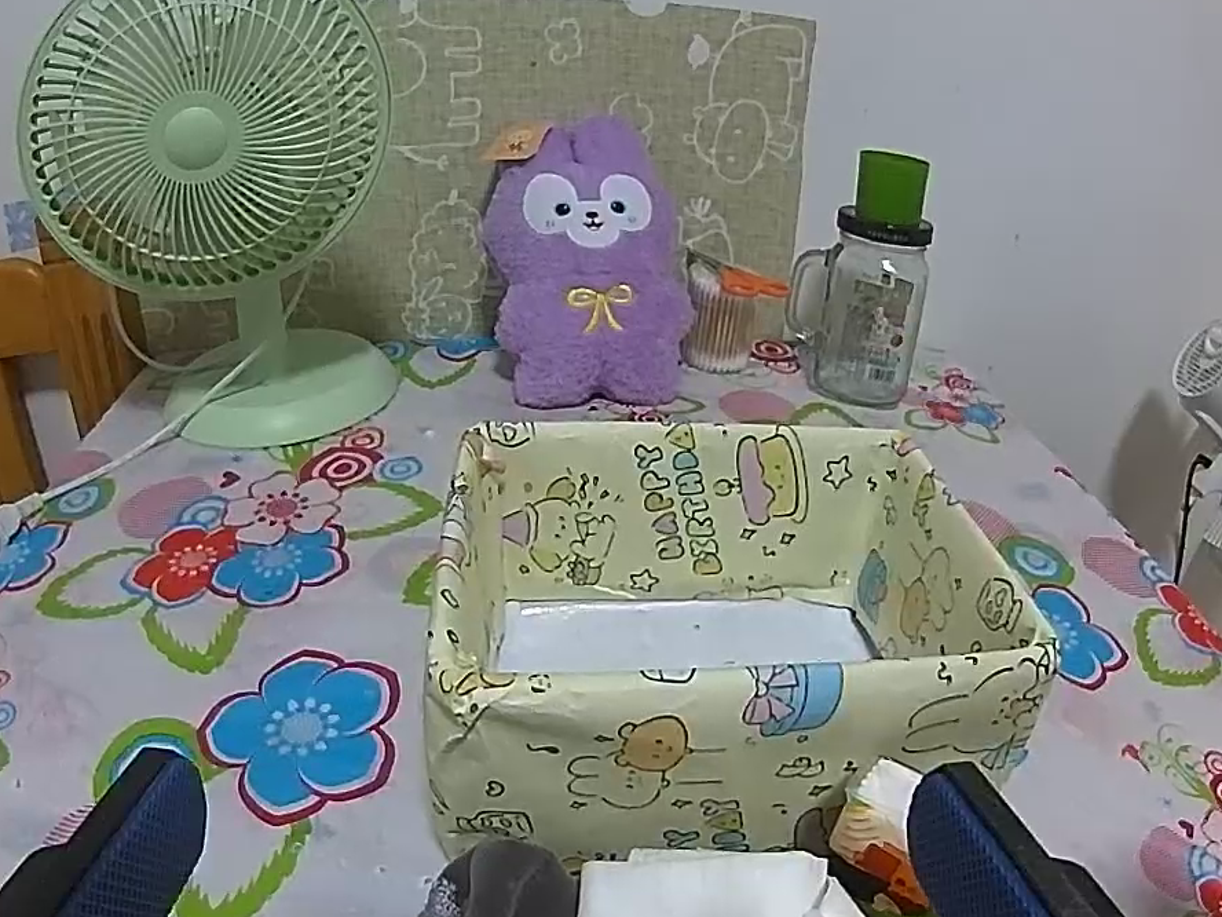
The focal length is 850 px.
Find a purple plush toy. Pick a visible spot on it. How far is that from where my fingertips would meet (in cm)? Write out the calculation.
Where the fingertips would meet: at (549, 734), depth ~ 13.1 cm
Purple plush toy: at (581, 269), depth ~ 55.7 cm
Ahead = object depth - fingertip depth = 55.7 - 13.1 = 42.6 cm
Right of the fingertips ~ 2.1 cm
Down from the fingertips ~ -20.1 cm
Total distance = sqrt(ahead**2 + right**2 + down**2) = sqrt(42.6**2 + 2.1**2 + (-20.1)**2) = 47.2 cm
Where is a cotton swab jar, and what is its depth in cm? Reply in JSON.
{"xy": [723, 324], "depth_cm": 62.7}
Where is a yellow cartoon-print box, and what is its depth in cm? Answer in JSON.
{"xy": [723, 737], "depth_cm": 22.6}
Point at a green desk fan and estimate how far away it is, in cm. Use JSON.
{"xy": [213, 172], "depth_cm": 39.9}
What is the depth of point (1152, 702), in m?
0.335
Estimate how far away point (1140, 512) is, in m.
0.851
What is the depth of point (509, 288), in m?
0.583
